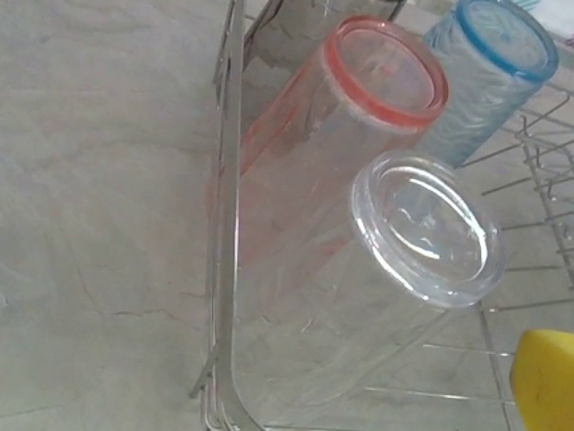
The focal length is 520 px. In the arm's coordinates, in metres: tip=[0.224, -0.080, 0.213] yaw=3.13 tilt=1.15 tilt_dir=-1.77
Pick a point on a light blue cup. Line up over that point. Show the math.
Light blue cup: at (496, 53)
Spot straight below the gripper: below the picture
Error right in the picture ~ 0.152 m
Error up in the picture ~ 0.182 m
Picture right, in the arm's axes = (cos(yaw), sin(yaw)) = (cos(3.13), sin(3.13)) = (-1.000, 0.012)
Picture up, in the arm's axes = (-sin(yaw), cos(yaw)) = (-0.012, -1.000)
Move = error right * picture right + error up * picture up = 0.152 * (-1.000, 0.012) + 0.182 * (-0.012, -1.000) = (-0.154, -0.180) m
Goal = tip + move = (0.224, -0.080) + (-0.154, -0.180) = (0.070, -0.260) m
Length of the move = sqrt((-0.154)**2 + (-0.180)**2) = 0.237 m
Lined up to begin with (within 0.02 m)? 0.237 >= 0.02, so no
